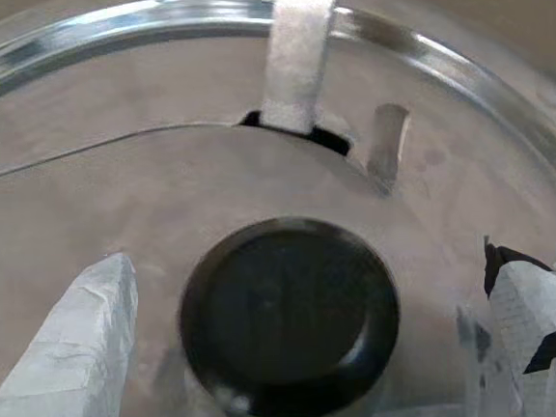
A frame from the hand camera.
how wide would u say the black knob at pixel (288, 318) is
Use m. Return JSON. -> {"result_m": 0.042}
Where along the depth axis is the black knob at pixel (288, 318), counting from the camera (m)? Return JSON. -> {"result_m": 0.118}
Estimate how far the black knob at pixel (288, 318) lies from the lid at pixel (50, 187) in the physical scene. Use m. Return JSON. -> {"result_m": 0.087}
